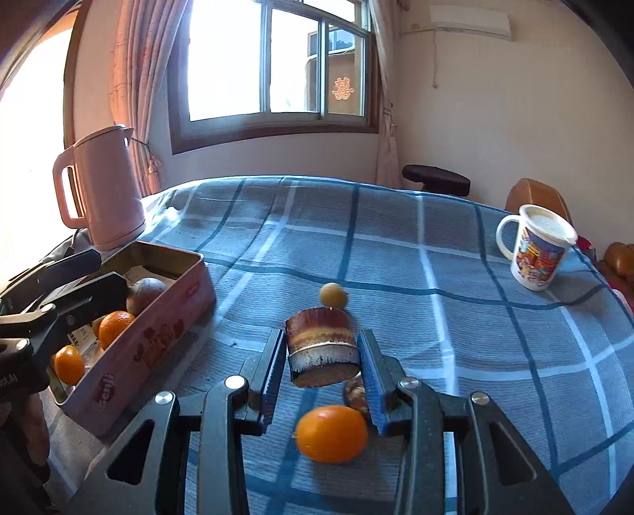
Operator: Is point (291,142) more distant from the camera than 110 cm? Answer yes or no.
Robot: yes
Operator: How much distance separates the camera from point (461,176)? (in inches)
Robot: 68.4 in
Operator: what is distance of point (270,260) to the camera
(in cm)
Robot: 29.0 cm
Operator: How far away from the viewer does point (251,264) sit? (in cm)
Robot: 29.1 cm
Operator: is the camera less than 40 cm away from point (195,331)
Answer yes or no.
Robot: yes
